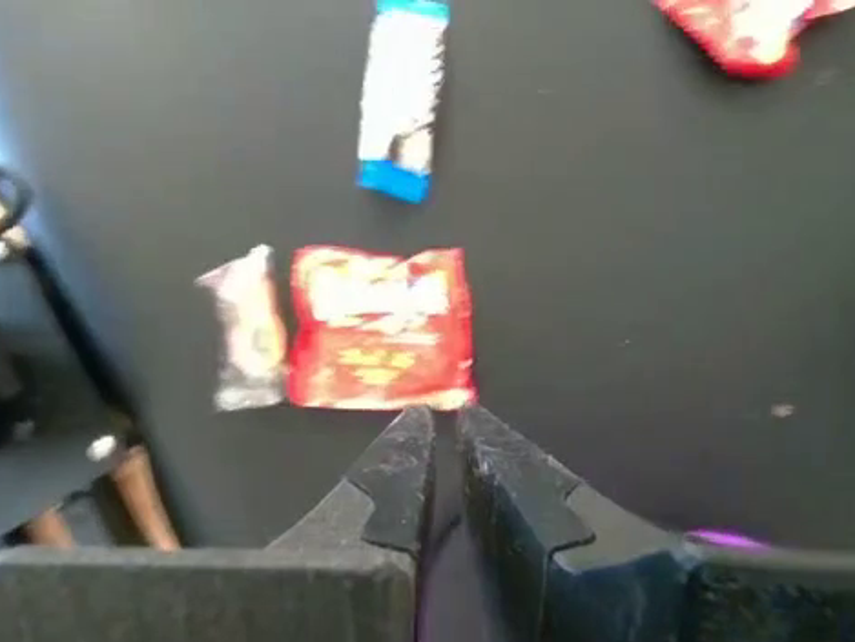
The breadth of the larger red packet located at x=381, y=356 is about 8.0 centimetres.
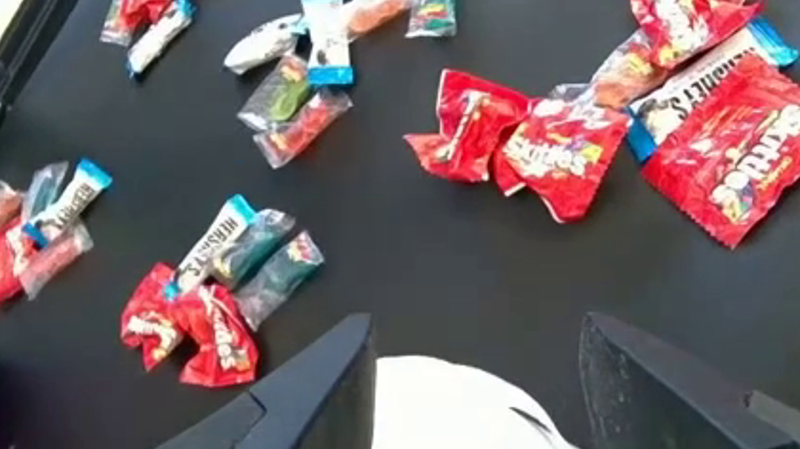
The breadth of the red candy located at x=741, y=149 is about 8.1 centimetres.
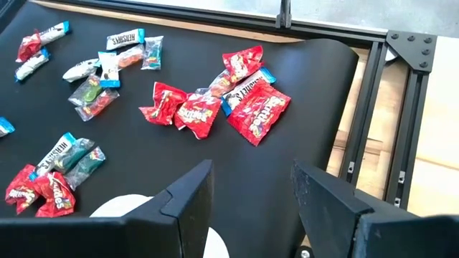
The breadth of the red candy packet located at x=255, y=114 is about 8.2 centimetres.
